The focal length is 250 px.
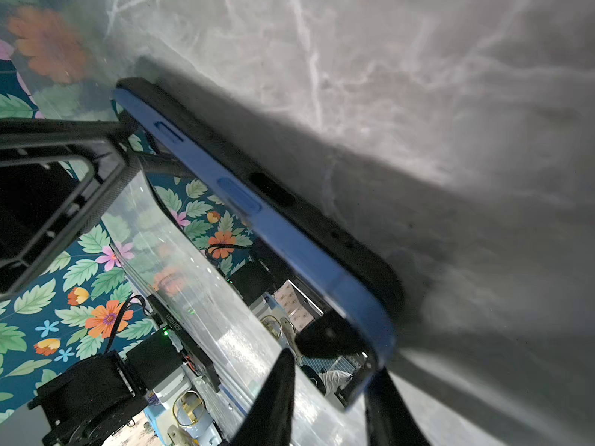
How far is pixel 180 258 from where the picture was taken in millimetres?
236

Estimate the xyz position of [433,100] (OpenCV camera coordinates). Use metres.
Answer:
(0.026, -0.022, 0.045)

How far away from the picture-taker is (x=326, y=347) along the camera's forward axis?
7.9cm

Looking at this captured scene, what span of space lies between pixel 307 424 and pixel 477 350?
0.17 metres

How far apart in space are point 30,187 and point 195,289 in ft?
0.45

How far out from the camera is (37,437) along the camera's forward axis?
30.5 centimetres

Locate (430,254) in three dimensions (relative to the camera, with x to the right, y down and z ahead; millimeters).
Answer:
(33, 7, 59)

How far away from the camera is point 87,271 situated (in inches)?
24.62

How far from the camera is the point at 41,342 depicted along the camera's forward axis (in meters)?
0.60

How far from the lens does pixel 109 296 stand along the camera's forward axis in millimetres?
668

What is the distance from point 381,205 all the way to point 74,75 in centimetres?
26.3

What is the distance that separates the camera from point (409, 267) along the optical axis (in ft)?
0.21

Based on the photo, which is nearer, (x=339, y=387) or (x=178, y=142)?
(x=339, y=387)

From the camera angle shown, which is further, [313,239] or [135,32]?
[135,32]

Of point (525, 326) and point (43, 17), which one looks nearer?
point (525, 326)

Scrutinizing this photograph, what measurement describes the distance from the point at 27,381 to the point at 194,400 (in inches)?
13.25

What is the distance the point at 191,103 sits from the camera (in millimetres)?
105
